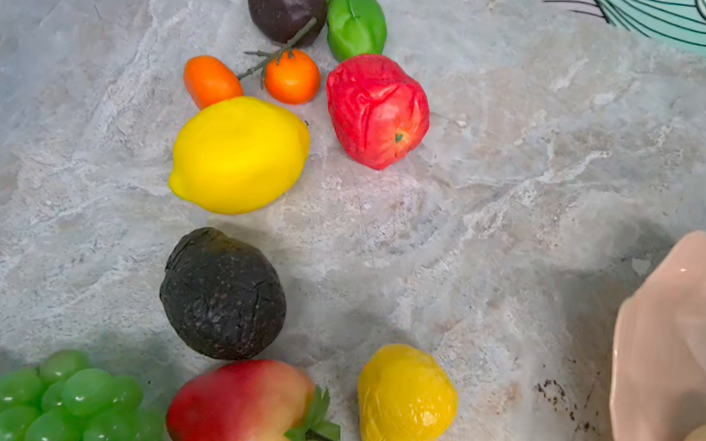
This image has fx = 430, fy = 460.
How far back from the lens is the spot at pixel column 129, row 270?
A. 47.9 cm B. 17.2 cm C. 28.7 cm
C
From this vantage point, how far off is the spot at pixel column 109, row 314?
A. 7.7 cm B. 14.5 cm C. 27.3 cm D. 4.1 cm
C
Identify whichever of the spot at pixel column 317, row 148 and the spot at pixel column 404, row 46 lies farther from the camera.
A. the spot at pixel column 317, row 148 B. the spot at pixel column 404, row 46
B
